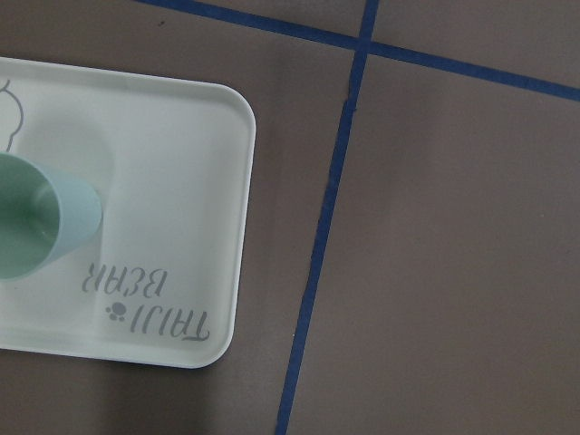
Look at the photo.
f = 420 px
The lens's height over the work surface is 0.339 m.
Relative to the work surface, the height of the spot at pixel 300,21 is 0.000 m.
